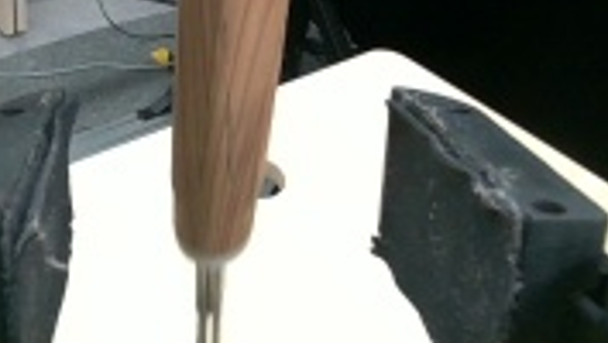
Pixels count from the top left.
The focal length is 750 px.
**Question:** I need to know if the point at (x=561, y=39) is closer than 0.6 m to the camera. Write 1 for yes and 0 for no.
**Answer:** 0

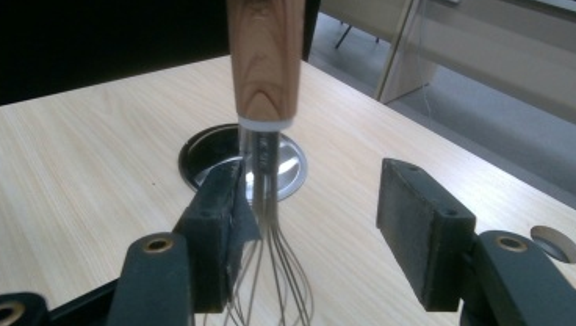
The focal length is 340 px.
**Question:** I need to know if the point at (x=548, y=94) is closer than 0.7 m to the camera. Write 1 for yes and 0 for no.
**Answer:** 0

